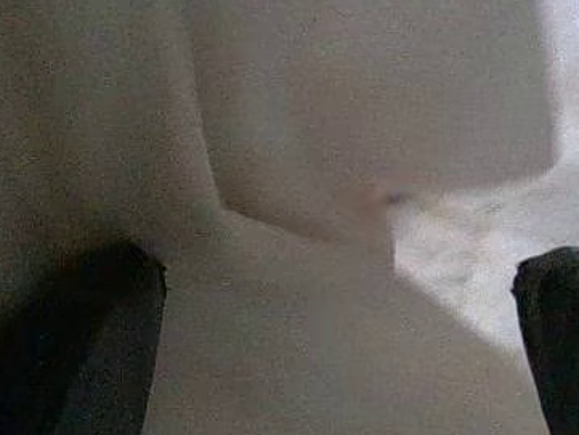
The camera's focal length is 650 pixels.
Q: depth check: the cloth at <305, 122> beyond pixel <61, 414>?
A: Yes.
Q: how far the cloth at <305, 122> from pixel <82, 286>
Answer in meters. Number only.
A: 0.042
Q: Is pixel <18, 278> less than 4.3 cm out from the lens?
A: No.
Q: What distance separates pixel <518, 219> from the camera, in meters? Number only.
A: 0.811
